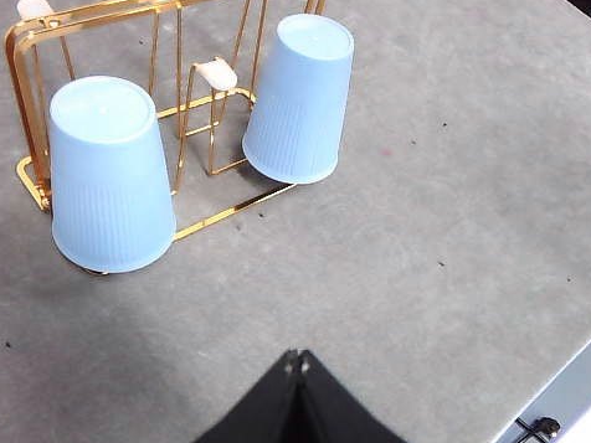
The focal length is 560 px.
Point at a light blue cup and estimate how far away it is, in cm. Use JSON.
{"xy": [109, 180], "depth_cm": 32.7}
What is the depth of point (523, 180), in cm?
59.6
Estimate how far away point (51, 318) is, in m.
0.401
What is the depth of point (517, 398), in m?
0.448
